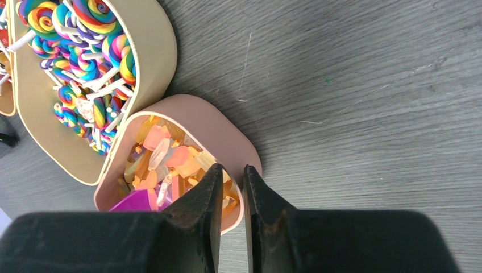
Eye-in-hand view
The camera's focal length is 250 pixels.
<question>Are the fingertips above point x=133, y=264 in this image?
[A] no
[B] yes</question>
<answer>B</answer>
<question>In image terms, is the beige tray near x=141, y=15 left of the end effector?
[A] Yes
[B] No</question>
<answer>A</answer>
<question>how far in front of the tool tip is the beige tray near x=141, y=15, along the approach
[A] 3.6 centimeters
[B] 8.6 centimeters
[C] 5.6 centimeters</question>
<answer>C</answer>
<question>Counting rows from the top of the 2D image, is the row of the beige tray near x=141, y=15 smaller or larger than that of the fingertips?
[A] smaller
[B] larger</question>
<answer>A</answer>
